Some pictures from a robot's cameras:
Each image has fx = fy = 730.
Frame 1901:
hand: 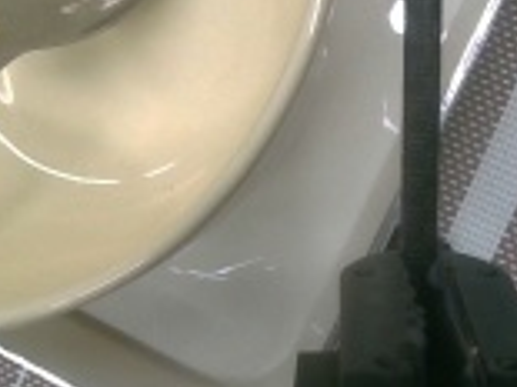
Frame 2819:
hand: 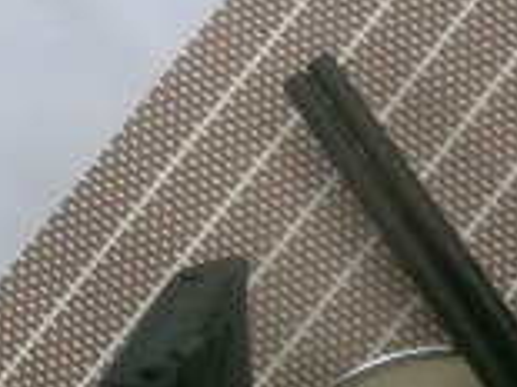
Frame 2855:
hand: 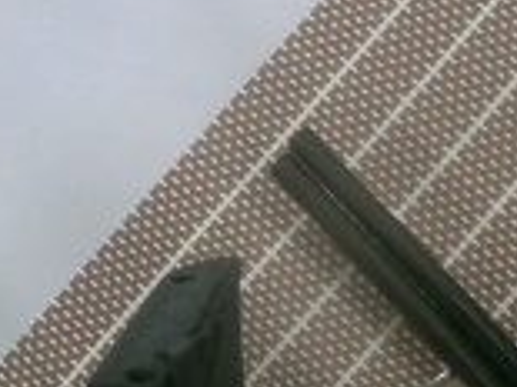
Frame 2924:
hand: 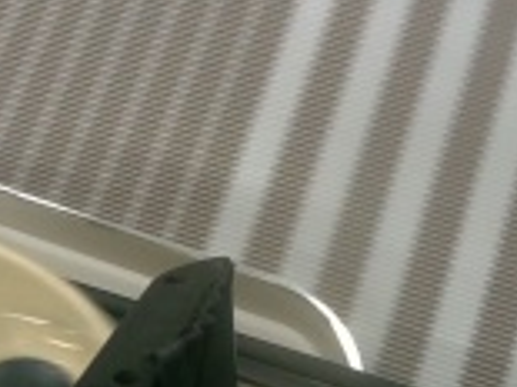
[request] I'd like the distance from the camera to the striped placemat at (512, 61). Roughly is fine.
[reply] 21 centimetres
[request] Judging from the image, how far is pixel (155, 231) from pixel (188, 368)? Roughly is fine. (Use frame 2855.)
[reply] 7 centimetres
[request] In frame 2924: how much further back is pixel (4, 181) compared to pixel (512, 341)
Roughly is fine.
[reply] 4 centimetres
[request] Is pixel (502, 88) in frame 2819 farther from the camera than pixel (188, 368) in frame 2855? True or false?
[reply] True
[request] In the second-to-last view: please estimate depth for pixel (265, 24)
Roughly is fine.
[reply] 14 centimetres
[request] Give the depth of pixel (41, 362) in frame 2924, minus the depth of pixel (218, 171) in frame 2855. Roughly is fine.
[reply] 5 centimetres
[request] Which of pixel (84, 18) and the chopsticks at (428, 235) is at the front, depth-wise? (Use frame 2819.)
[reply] The chopsticks at (428, 235)
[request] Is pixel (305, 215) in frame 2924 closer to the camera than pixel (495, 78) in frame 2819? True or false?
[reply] False
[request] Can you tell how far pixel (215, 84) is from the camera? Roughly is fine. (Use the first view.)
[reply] 16 centimetres
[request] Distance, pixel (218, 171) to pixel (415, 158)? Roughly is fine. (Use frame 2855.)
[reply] 4 centimetres
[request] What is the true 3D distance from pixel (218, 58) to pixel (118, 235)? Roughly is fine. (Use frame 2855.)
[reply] 4 centimetres
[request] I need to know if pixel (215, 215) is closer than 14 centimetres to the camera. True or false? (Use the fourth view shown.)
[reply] False
